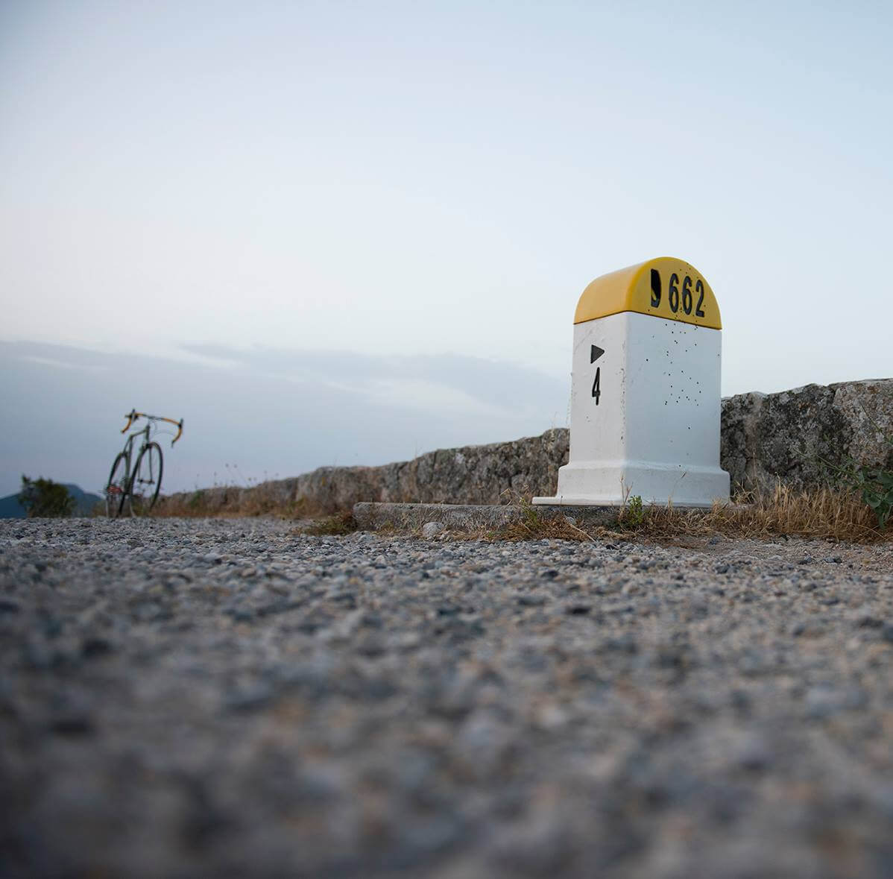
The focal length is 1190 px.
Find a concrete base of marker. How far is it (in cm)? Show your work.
Location: (469, 515)
Edge pixels: (354, 517), (620, 512)
Apparent size = sqrt((620 - 354)**2 + (517 - 512)**2) = 266 px
True size ~ 82.8 cm
Depth = focal length * true size / apparent size = 1190 * 82.8 / 266 = 370.4 cm
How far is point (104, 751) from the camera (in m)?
1.904
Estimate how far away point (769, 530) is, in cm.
351.8
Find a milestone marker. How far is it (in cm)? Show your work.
Location: (645, 391)
Edge pixels: (642, 501), (658, 258)
Apparent size = sqrt((658 - 642)**2 + (501 - 258)**2) = 244 px
True size ~ 78.3 cm
Depth = focal length * true size / apparent size = 1190 * 78.3 / 244 = 381.9 cm
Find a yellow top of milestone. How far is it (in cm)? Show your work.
Location: (652, 294)
Edge pixels: (584, 292), (712, 294)
Apparent size = sqrt((712 - 584)**2 + (294 - 292)**2) = 128 px
True size ~ 41.6 cm
Depth = focal length * true size / apparent size = 1190 * 41.6 / 128 = 386.8 cm
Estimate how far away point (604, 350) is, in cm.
382.6
